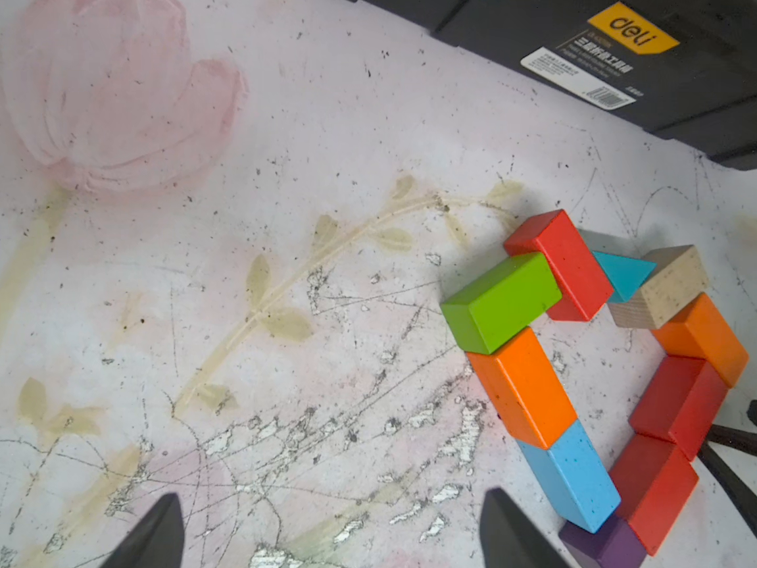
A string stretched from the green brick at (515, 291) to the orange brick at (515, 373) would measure 4.3 cm.
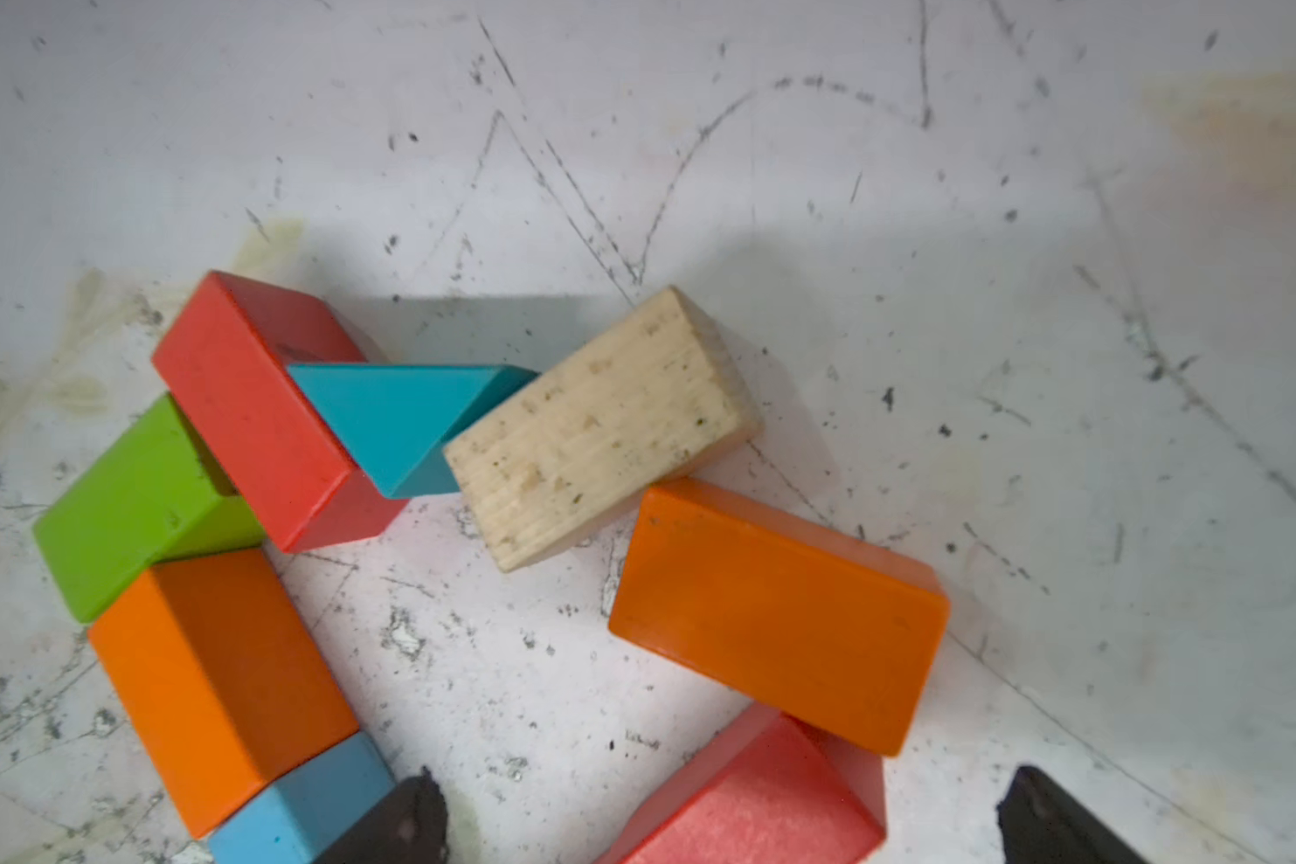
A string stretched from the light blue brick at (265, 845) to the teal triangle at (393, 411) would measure 10.6 cm.
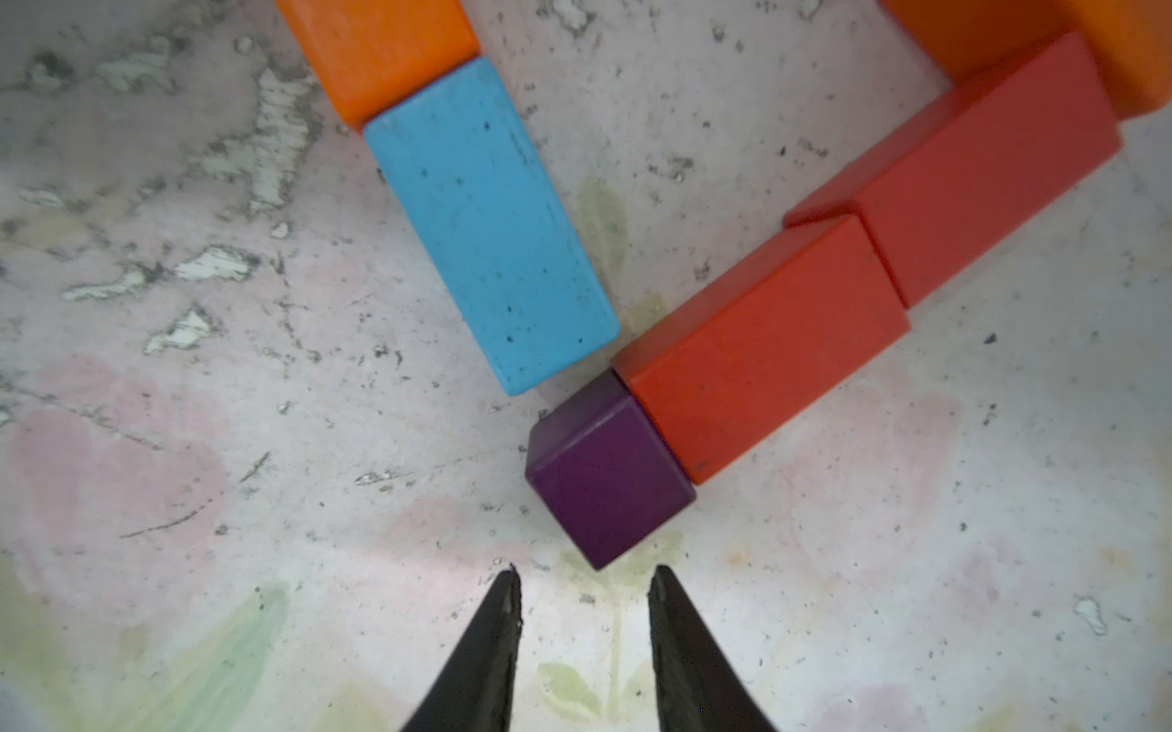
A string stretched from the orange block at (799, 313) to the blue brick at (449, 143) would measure 8.0 cm.
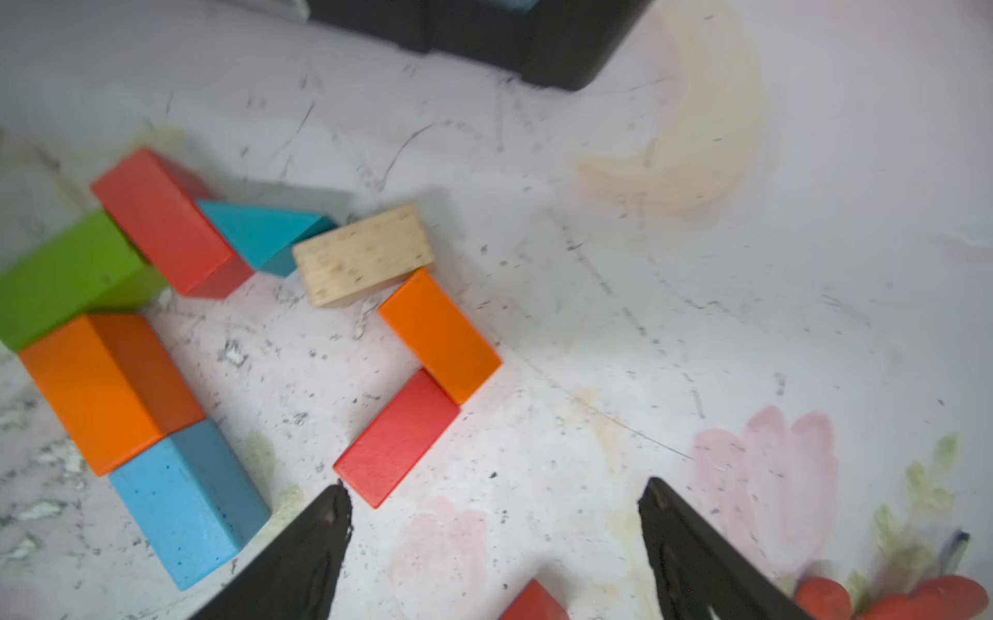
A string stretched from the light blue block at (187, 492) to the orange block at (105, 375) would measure 5.8 cm.
